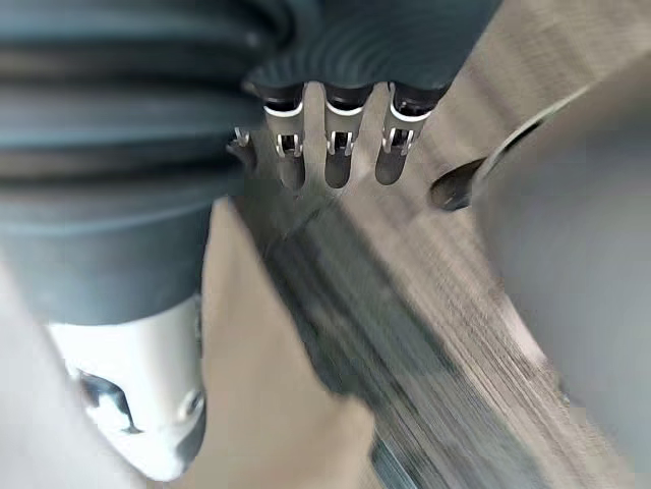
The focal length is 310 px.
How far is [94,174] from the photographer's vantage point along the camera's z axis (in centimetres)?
4.7

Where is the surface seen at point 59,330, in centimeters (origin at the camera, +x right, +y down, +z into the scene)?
(-5.1, 1.5, 6.1)

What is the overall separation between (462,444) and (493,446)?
0.05 metres

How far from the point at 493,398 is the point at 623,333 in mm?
580

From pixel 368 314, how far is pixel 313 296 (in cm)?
12.3

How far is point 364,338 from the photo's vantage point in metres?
0.64

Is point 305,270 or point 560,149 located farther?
point 305,270

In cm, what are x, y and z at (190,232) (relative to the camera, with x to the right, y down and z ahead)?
(-2.5, -0.5, 6.1)

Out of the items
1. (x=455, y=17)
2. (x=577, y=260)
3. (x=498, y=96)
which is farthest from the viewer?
(x=498, y=96)

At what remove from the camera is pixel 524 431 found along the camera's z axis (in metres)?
0.55

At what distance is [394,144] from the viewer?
0.449 ft

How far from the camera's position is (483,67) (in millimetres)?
523

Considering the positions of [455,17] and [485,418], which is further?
[485,418]

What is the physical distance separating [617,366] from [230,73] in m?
0.13

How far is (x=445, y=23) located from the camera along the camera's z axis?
6.1 cm

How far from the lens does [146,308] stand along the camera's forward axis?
0.06m

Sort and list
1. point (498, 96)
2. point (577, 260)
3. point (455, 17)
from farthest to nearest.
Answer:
1. point (498, 96)
2. point (577, 260)
3. point (455, 17)

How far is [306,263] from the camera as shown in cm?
66.5

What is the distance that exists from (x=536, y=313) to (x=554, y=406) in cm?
58.3

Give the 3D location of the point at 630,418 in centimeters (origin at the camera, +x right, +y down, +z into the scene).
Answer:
(9.7, 5.0, 9.2)

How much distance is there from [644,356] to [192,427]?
0.13 meters

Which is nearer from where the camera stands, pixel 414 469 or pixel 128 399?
pixel 128 399

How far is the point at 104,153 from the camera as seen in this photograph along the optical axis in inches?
1.86
